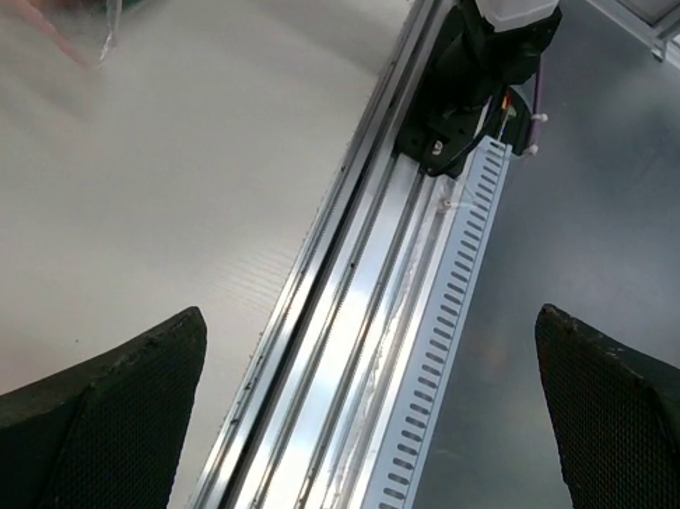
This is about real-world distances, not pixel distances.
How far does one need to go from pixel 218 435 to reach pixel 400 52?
395 mm

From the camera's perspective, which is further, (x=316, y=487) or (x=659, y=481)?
(x=316, y=487)

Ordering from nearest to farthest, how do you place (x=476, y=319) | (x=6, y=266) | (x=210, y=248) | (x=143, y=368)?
(x=143, y=368) < (x=6, y=266) < (x=210, y=248) < (x=476, y=319)

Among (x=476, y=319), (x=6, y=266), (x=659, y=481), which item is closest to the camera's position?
(x=659, y=481)

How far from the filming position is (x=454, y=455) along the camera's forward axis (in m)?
0.437

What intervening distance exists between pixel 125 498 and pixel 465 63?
458 millimetres

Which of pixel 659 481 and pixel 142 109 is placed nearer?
pixel 659 481

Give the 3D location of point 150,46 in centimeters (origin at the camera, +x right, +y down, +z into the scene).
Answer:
(-15.4, -16.9, 45.2)

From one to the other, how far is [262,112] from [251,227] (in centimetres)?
10.5

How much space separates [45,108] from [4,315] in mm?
153

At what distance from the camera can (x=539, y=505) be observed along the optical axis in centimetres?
45.0

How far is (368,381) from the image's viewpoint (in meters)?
0.431

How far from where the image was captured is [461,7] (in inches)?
17.54

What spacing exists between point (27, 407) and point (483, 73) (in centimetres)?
46.3

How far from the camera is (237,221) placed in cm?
43.4

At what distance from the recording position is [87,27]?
1.438ft

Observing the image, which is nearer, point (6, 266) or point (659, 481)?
point (659, 481)

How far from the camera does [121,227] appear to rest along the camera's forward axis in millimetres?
403

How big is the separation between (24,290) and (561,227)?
18.69 inches

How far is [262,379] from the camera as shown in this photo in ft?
1.329

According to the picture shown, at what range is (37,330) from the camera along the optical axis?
1.197 ft

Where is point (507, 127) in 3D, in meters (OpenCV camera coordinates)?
(0.177, -0.133, 0.565)

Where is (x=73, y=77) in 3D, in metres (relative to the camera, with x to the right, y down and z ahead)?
(-0.201, -0.134, 0.423)
